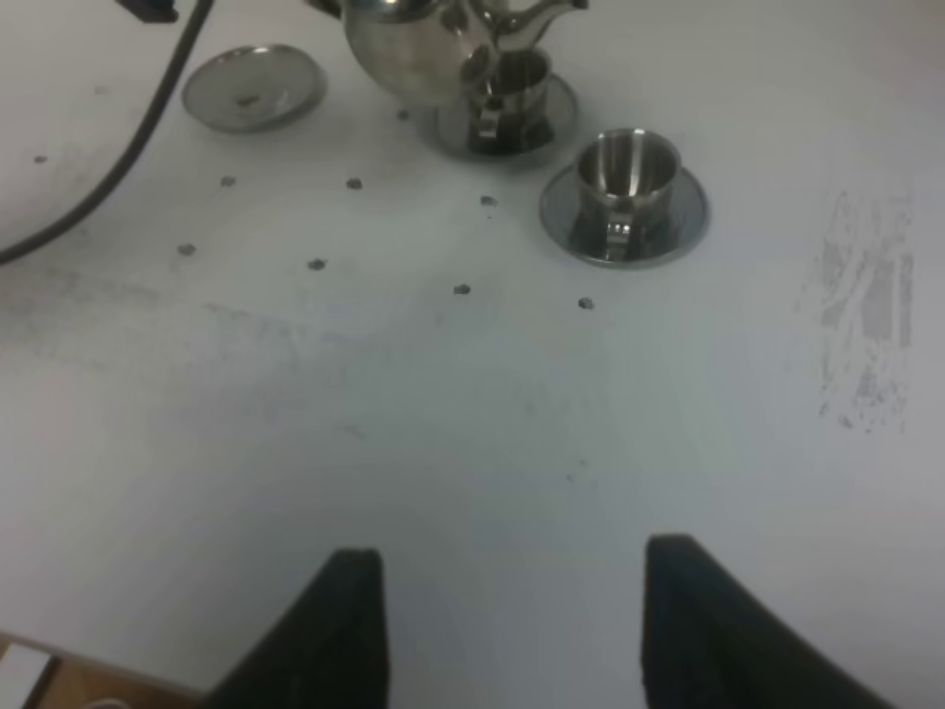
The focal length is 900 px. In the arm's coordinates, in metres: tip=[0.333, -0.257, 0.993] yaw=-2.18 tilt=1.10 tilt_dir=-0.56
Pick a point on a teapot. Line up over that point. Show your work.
Teapot: at (406, 50)
Going straight down, the gripper lands: below the picture
Offset right in the picture: about -0.040 m
Offset up in the picture: about 0.351 m
Picture right, in the arm's axes = (cos(yaw), sin(yaw)) = (cos(-2.18), sin(-2.18)) = (-0.572, -0.820)
Picture up, in the arm's axes = (-sin(yaw), cos(yaw)) = (0.820, -0.572)
Move = offset right * picture right + offset up * picture up = -0.040 * (-0.572, -0.820) + 0.351 * (0.820, -0.572) = (0.311, -0.168) m
New position = tip + move = (0.333, -0.257) + (0.311, -0.168) = (0.644, -0.425) m
Length of the move = sqrt(0.311^2 + (-0.168)^2) = 0.353 m
Already lined up (within 0.02 m)? 0.353 >= 0.02, so no
